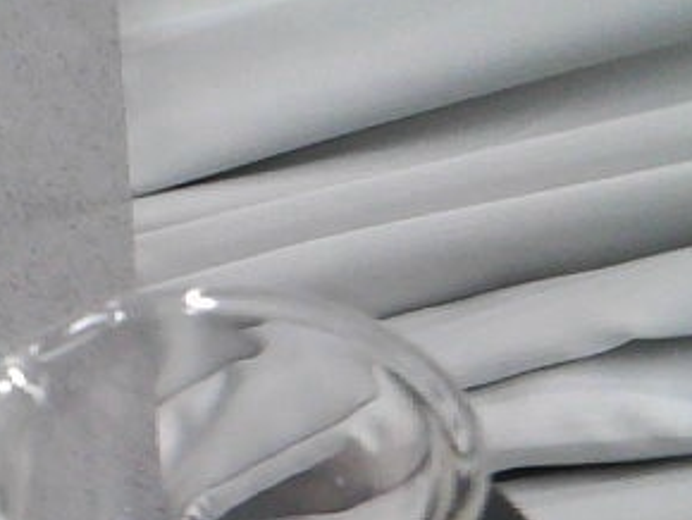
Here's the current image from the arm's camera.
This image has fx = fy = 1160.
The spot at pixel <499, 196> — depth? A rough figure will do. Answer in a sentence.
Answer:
It's roughly 60 cm from the lens.
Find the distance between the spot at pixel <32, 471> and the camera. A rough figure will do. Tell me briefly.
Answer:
Depth: 12 cm.
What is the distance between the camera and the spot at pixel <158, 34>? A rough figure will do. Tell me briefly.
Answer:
Around 69 cm.
